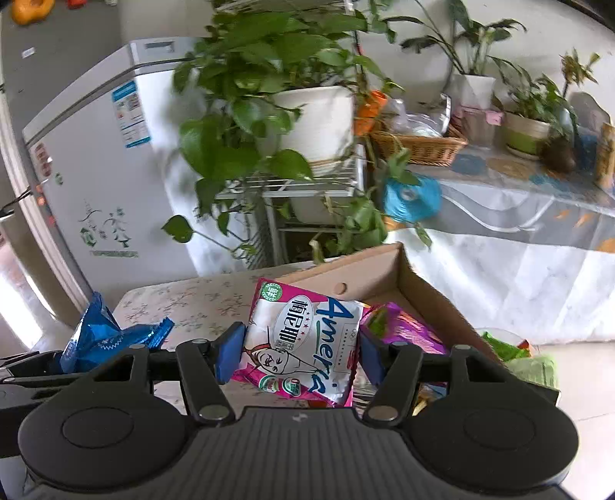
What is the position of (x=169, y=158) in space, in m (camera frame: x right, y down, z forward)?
(-0.217, -0.175, 0.422)

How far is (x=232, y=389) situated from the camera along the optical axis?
0.323 metres

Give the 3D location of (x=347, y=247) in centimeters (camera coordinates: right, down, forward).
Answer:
(8.3, -2.5, 48.0)

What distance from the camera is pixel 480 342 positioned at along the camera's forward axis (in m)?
0.251

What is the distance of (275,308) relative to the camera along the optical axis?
0.138 meters

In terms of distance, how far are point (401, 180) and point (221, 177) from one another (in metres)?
0.287

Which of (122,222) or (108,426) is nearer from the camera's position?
(108,426)

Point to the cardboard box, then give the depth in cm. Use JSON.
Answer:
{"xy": [388, 277], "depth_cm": 39.8}

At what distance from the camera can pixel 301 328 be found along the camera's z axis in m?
0.132

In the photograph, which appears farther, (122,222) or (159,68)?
(122,222)

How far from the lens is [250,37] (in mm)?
273

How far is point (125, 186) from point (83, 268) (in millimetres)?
440

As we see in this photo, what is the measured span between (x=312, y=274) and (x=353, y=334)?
0.232 meters

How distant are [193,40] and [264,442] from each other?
0.616 metres

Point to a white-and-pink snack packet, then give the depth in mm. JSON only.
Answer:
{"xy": [304, 342], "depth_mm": 128}

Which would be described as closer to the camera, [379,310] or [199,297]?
[379,310]

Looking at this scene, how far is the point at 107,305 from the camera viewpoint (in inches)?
30.44

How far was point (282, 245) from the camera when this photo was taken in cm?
79.0

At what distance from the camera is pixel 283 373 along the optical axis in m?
0.122
